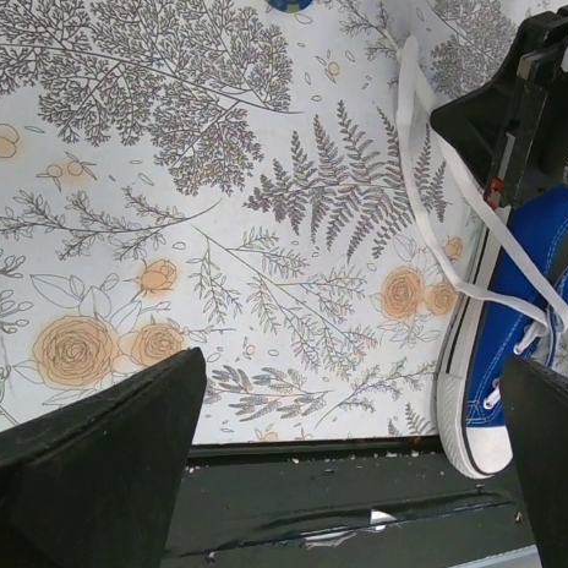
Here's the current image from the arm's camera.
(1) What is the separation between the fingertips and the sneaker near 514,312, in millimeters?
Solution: 279
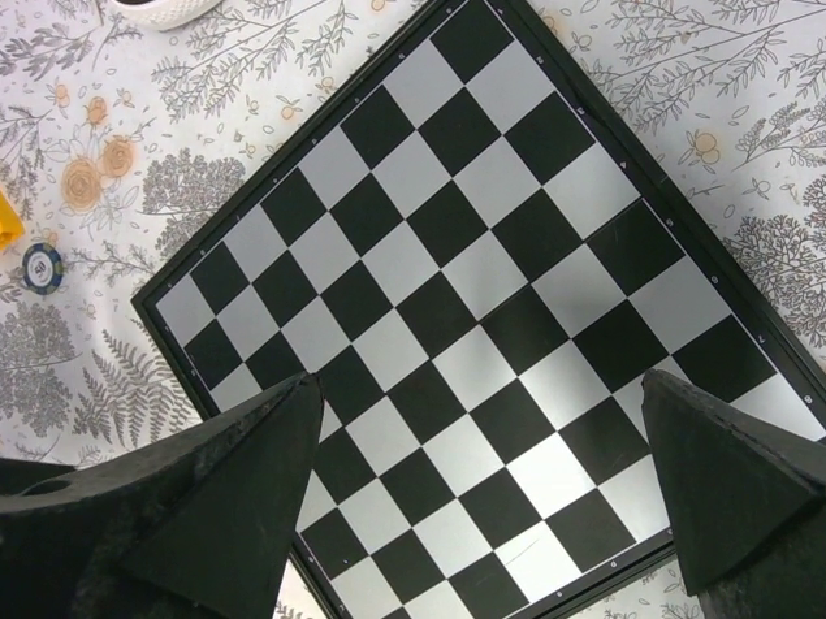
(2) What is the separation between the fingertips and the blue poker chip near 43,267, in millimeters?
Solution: 442
